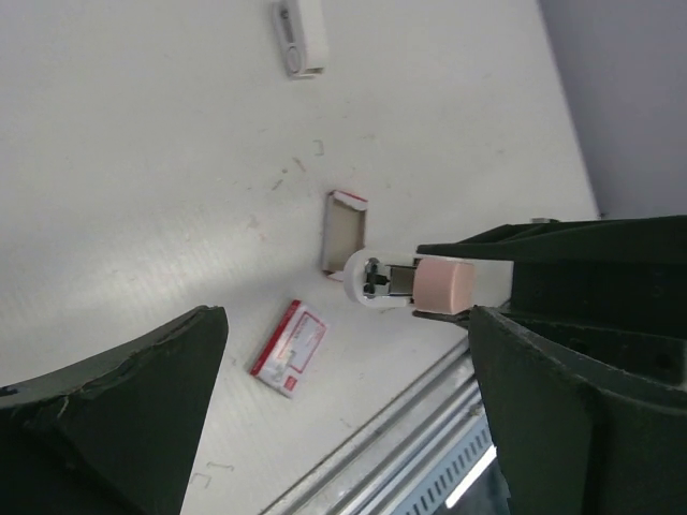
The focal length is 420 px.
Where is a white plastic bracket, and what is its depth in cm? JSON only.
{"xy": [298, 20], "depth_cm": 33.1}
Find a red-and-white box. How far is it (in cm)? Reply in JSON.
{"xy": [280, 367], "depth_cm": 31.8}
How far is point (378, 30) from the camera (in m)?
0.421
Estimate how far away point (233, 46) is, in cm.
33.2
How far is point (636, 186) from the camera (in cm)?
63.6
